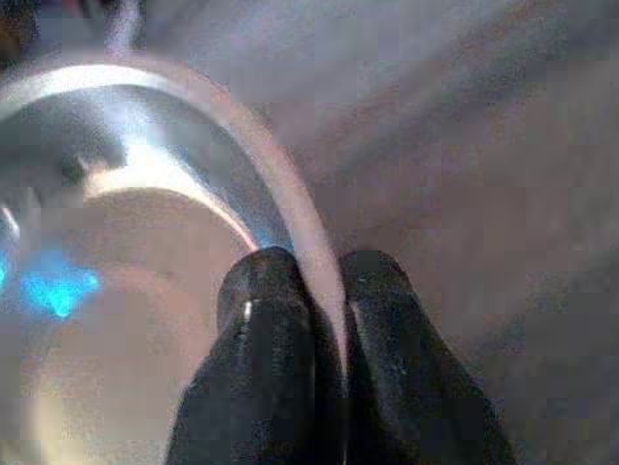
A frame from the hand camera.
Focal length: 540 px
(1) What is the Euclidean distance between the spot at (111, 140) and the spot at (195, 328) in metres? Leave out the unit.
Solution: 0.057
(2) Quick one: the spot at (21, 92) nearer the lens than the spot at (310, 285)? Return a boolean.
Solution: False
(3) Depth-wise, the spot at (418, 30) or the spot at (95, 455): which comes first?
Solution: spot at (95, 455)
(4) Taking depth into account, what's the distance between the spot at (95, 455) and the spot at (188, 406) in metres? Leave out the unit.
Solution: 0.082
(5) how far away is the spot at (188, 406) from the camera in this shot
In metres, please. Leave out the unit.
Solution: 0.062
(6) Can you estimate how far the spot at (21, 92) is from the spot at (310, 285) in metres? Leave out the unit.
Solution: 0.103
(7) Tell me the distance from the camera to the spot at (195, 328). In metres, please. Leave out the unit.
Solution: 0.129
(8) Depth reading at the spot at (111, 140) in metres? Leave out the unit.
Solution: 0.142
